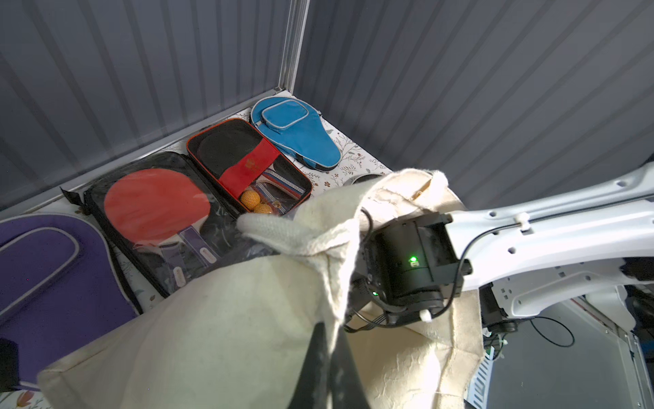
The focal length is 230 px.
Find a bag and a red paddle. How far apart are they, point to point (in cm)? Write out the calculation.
Bag: pixel (284, 118), depth ≈ 63.1 cm
Red paddle: pixel (157, 208), depth ≈ 41.6 cm
Difference in the image plane ≈ 29.7 cm
Depth difference = 63.1 - 41.6 = 21.5 cm
Total distance = √(difference in the image plane² + depth difference²) = √(29.7² + 21.5²) = 36.7 cm
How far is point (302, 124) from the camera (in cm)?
64.4
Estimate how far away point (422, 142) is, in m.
0.669
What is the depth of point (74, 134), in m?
0.396
